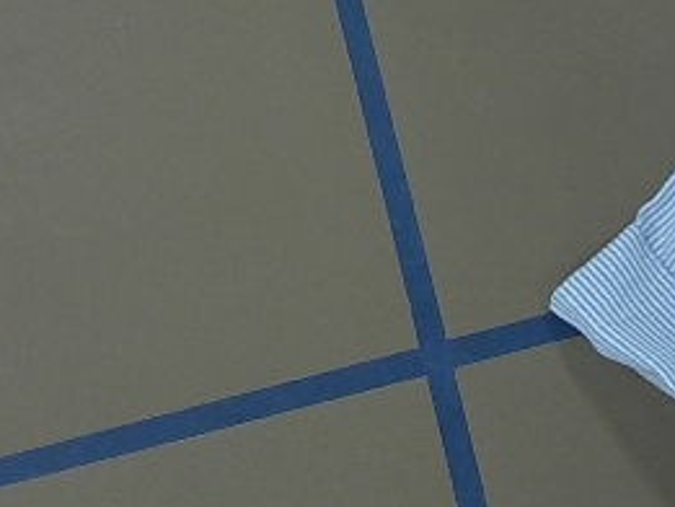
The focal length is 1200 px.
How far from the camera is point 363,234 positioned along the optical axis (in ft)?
1.423

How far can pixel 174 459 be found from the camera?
0.438m

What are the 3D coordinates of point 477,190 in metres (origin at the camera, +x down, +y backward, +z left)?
(-0.023, -0.428, -0.050)

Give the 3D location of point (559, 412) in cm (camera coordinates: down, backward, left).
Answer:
(5.5, -41.4, -7.6)

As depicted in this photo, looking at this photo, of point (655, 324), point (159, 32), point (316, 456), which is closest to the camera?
point (655, 324)

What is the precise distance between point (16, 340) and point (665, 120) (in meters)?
0.247

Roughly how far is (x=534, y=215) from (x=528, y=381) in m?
0.058

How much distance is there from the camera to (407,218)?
0.431 m

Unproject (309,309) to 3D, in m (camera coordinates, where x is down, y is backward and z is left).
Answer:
(0.019, -0.435, 0.010)

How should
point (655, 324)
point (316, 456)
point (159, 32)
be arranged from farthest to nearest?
point (159, 32), point (316, 456), point (655, 324)

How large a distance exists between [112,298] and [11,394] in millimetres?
49

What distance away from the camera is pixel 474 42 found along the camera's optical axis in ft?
1.423

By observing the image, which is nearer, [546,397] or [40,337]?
[546,397]

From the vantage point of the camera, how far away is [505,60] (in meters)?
0.431

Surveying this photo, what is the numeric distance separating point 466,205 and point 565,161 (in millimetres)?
39

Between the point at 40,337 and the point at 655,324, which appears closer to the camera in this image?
the point at 655,324

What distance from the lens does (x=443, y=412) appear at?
421 millimetres

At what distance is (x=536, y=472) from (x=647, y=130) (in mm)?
125

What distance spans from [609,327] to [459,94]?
101 millimetres

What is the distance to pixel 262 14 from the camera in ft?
1.480

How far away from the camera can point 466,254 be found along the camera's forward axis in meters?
0.426

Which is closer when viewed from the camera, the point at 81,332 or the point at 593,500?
the point at 593,500

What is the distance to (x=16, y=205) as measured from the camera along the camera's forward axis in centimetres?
46.1
